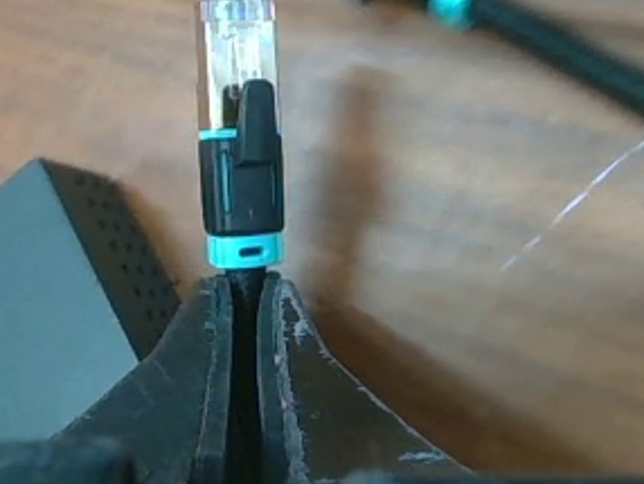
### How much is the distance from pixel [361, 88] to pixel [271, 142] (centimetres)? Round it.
about 3 centimetres

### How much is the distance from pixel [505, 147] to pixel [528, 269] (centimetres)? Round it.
about 2 centimetres

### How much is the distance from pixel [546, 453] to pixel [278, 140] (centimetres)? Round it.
about 6 centimetres

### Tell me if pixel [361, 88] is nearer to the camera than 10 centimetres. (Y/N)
N

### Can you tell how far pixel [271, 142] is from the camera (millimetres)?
about 135 millimetres

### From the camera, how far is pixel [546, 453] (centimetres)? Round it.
about 14 centimetres

